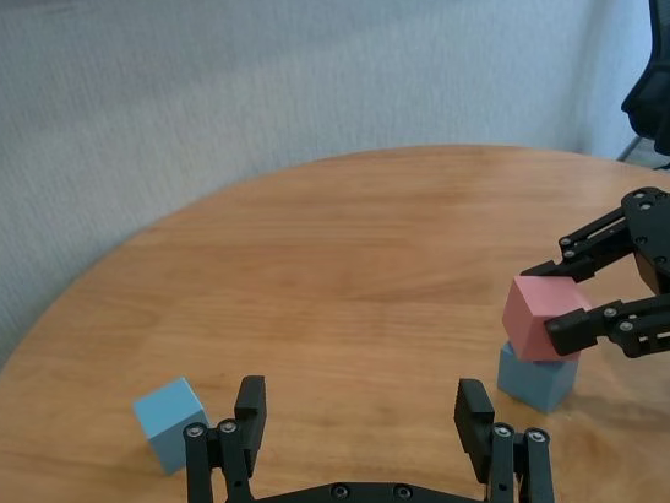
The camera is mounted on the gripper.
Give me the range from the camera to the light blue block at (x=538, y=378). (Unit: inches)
9.5
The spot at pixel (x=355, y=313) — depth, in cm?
33.8
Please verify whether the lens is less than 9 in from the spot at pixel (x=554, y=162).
no
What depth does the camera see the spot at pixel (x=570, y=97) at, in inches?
56.3
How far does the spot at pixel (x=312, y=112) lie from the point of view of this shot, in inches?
25.5
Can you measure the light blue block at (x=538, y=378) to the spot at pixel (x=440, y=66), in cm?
73.0
